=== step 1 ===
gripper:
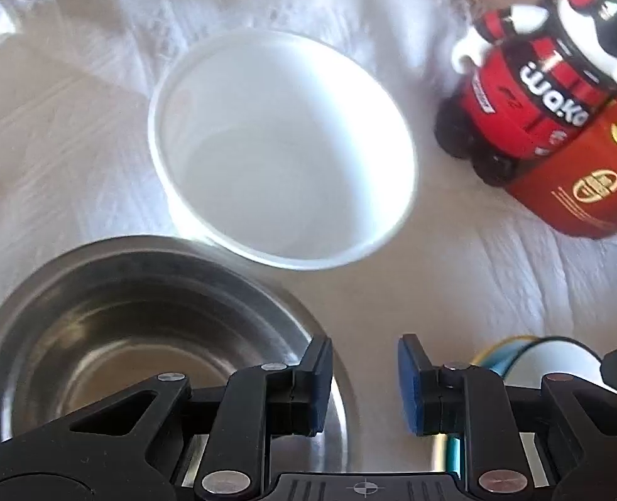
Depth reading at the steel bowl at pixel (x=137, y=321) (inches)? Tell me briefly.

The camera is 8.7 inches from the steel bowl at pixel (x=137, y=321).

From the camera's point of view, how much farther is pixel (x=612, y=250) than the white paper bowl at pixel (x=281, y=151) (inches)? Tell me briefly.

Estimated 5.1 inches.

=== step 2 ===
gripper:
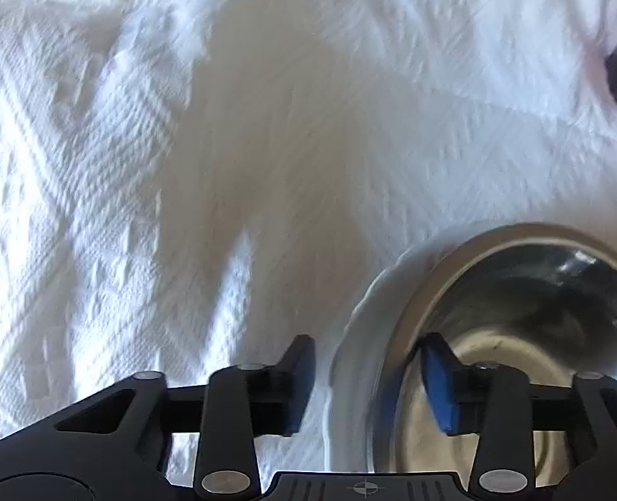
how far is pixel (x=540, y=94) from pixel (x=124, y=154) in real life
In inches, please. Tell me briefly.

Straight line: 10.9 inches.

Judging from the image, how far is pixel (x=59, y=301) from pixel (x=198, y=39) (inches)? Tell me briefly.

roughly 4.7 inches

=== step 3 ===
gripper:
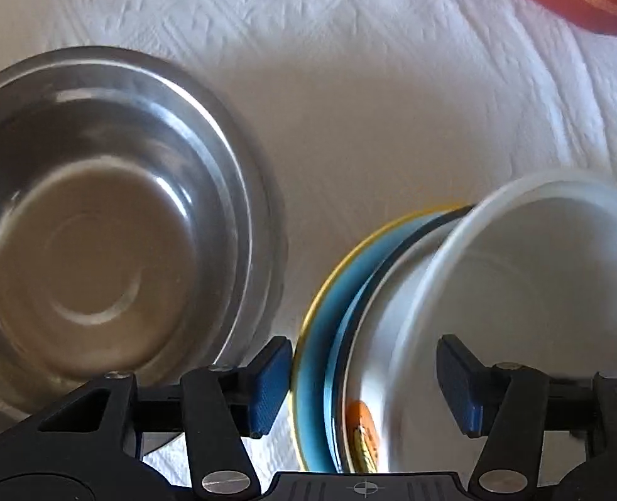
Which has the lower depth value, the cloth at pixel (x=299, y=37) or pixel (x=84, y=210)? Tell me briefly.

pixel (x=84, y=210)

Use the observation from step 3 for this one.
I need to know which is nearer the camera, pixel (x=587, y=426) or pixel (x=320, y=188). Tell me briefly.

Pixel (x=587, y=426) is the nearer one.

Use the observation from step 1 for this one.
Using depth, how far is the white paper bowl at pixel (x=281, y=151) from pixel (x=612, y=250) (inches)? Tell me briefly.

They're about 15.5 inches apart.

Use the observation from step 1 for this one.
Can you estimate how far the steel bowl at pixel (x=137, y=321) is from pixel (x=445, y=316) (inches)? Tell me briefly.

It comes to 8.4 inches.

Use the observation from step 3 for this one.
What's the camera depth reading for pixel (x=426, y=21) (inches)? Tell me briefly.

Approximately 11.4 inches.

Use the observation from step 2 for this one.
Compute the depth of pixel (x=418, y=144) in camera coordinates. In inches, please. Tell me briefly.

Its depth is about 10.1 inches.

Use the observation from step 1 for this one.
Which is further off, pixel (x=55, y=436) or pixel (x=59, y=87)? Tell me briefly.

It would be pixel (x=59, y=87).

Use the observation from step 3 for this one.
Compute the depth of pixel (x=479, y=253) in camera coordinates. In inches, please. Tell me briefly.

6.4 inches.

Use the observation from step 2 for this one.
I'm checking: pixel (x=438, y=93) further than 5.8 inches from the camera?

yes

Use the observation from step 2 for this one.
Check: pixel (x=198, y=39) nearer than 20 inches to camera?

yes

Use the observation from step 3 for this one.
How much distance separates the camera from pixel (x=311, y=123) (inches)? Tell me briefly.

About 10.2 inches from the camera.

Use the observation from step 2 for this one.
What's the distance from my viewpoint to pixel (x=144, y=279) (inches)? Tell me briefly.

Pixel (x=144, y=279) sits about 6.2 inches away.

